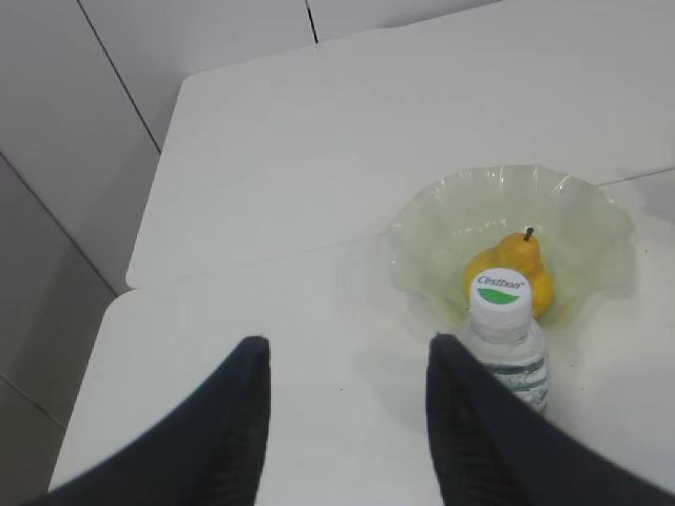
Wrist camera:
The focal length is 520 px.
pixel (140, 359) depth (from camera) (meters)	0.54
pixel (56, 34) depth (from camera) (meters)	0.99
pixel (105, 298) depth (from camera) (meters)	1.44
